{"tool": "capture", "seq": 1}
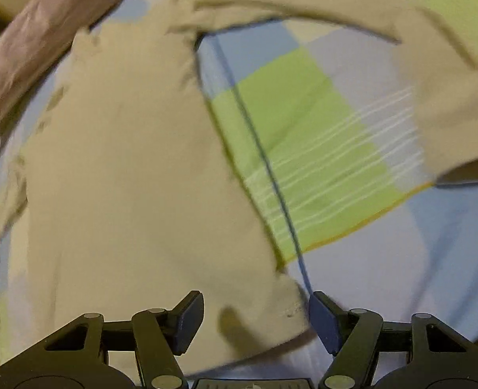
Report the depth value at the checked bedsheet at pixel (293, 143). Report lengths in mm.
226
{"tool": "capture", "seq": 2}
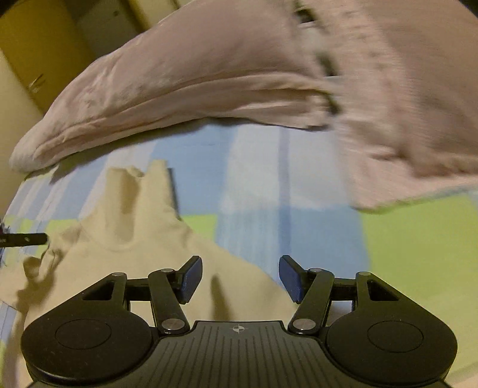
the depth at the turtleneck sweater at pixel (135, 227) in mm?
249
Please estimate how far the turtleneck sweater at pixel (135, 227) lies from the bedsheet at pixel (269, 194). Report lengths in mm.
163
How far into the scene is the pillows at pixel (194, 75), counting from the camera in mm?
287
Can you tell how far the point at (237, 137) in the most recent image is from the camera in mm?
287
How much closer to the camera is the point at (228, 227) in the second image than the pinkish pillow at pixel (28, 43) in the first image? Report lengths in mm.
304
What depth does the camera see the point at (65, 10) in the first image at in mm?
485
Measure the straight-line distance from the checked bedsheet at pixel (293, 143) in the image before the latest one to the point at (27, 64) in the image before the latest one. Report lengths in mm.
705
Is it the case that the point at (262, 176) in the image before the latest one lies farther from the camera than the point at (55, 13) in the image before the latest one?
No.
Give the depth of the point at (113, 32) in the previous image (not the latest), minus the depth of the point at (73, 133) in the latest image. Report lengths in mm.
78
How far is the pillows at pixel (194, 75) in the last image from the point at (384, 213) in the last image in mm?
305
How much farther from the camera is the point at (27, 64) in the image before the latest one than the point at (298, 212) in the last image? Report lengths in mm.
340
